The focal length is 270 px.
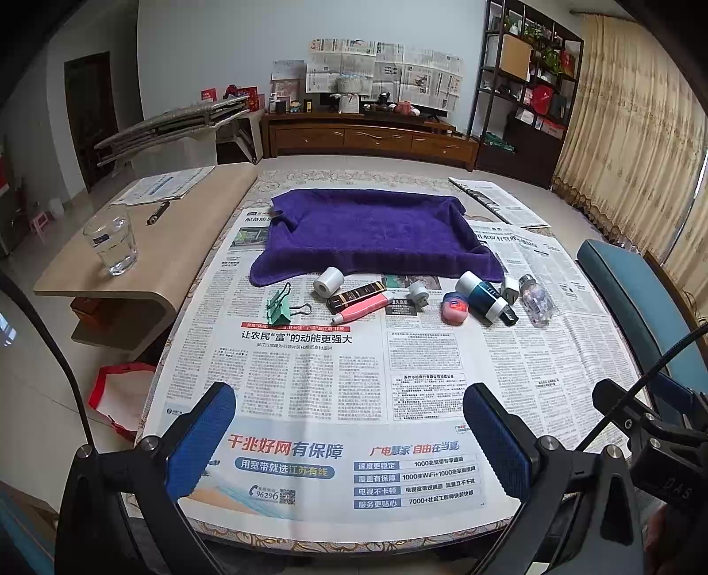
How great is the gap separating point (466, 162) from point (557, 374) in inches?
92.89

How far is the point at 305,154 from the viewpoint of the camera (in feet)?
6.625

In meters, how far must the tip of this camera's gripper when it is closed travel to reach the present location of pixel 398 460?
0.152

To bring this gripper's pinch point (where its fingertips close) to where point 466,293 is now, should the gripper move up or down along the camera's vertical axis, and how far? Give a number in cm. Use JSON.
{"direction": "up", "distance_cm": 5.4}

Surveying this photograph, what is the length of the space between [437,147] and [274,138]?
137.5 centimetres

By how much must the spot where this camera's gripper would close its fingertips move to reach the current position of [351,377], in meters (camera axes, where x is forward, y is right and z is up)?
(0.155, 0.002, -0.039)

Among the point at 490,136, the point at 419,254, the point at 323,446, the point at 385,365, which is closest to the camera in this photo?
the point at 323,446

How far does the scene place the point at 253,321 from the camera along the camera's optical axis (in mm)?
327

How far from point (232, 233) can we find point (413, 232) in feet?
1.095

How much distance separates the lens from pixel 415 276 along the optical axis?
15.65 inches

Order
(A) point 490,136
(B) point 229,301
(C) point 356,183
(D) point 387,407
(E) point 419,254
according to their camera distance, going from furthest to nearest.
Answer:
(A) point 490,136 → (C) point 356,183 → (E) point 419,254 → (B) point 229,301 → (D) point 387,407

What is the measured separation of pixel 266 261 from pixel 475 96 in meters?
2.779

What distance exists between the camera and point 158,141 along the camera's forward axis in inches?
38.91

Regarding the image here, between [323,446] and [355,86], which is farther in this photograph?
[355,86]

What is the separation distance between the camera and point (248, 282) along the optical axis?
0.372m

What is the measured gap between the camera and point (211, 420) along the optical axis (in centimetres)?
8.4

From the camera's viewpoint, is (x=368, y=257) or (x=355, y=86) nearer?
(x=368, y=257)

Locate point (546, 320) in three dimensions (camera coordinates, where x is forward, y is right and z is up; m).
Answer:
(0.349, 0.312, -0.019)

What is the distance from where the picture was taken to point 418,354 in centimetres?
30.7

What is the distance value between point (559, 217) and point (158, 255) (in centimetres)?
261.5

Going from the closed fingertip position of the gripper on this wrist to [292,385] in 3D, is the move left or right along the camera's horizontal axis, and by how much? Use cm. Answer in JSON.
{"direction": "left", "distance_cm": 6.0}

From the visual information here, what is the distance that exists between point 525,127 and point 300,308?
112.02 inches

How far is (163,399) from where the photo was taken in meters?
0.243

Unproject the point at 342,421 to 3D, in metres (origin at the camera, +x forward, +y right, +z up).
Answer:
(0.251, -0.007, -0.111)

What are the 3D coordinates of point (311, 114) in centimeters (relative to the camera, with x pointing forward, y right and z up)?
(175.1, -30.2, 153.5)

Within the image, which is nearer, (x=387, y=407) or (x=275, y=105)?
(x=387, y=407)

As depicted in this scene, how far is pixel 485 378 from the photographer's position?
0.287m
